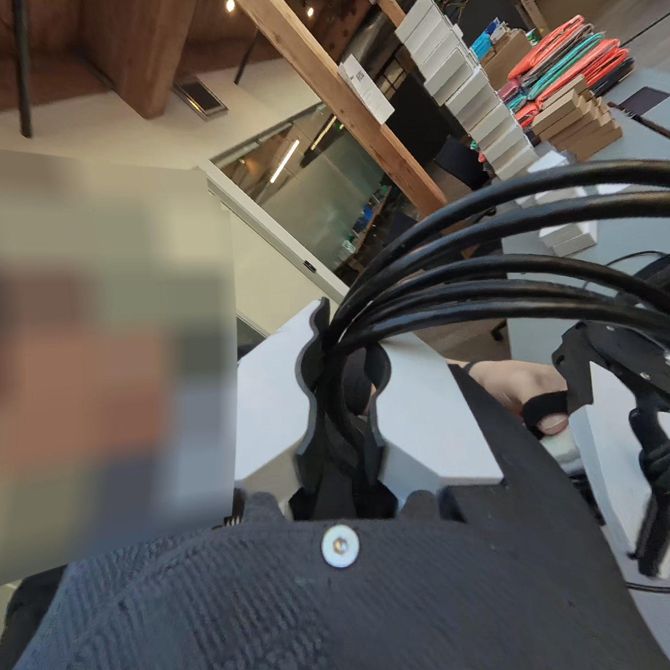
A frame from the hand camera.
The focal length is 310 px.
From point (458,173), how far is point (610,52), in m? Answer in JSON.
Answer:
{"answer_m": 1.034}
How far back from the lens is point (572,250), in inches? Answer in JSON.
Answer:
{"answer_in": 38.9}
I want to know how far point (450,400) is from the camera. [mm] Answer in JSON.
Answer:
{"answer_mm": 81}
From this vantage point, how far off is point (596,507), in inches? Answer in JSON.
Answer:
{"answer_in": 6.2}
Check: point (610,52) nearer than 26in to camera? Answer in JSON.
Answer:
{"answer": false}
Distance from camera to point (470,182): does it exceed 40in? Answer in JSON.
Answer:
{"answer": true}
